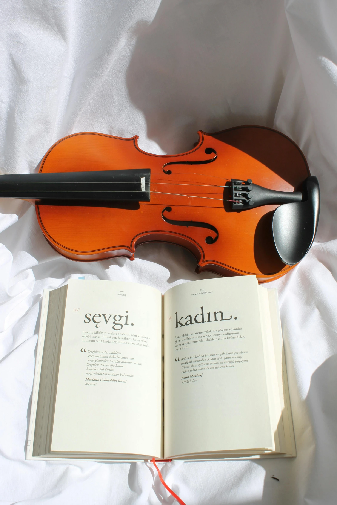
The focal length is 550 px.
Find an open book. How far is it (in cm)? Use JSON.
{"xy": [160, 372], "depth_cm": 61.2}
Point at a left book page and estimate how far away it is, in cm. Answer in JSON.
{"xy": [108, 371], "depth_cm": 59.1}
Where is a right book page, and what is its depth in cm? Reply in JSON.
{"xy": [216, 369], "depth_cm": 59.1}
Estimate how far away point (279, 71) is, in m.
0.71
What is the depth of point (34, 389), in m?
0.61
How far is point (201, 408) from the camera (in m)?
0.58
